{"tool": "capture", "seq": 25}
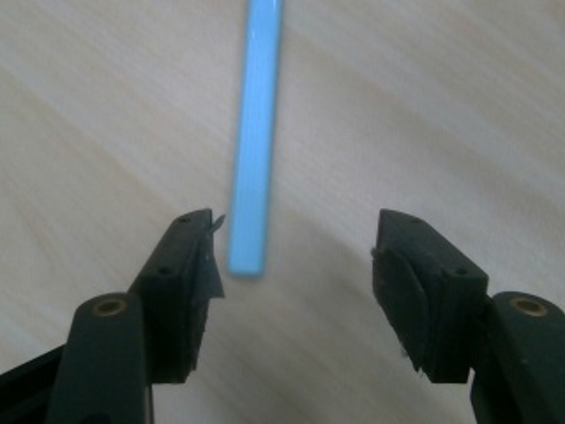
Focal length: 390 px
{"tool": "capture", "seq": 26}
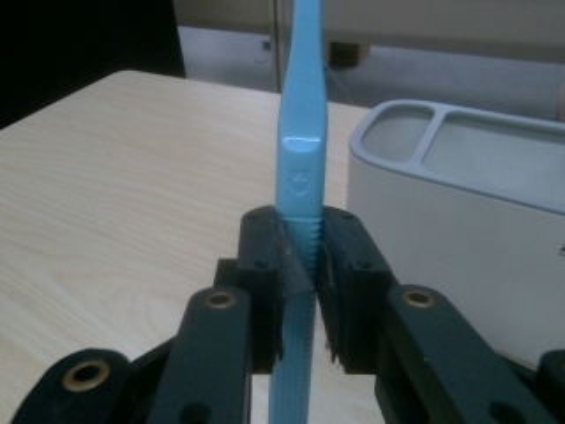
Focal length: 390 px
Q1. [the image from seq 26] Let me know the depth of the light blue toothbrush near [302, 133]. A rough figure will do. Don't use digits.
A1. Three inches.

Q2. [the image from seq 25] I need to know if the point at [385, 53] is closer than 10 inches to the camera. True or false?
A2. True.

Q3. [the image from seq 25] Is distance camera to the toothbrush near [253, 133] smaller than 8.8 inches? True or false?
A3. True.

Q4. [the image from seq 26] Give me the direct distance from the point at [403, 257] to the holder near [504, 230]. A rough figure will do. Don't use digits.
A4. Two inches.

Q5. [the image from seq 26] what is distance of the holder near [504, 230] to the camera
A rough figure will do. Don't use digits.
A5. Seven inches.

